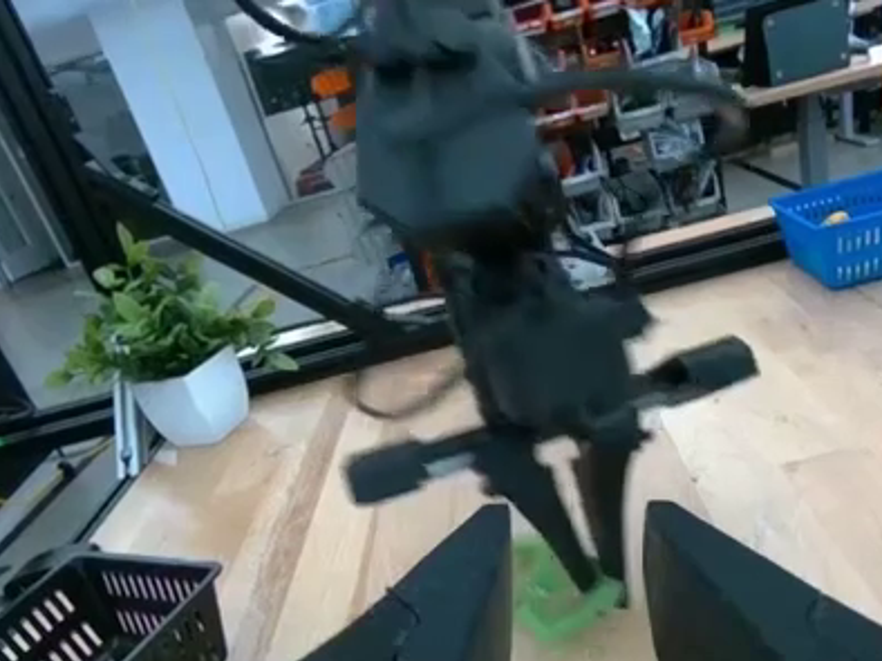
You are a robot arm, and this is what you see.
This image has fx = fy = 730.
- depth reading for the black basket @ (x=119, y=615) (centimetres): 39.3
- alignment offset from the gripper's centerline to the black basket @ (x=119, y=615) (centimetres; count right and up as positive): [-22.0, -18.9]
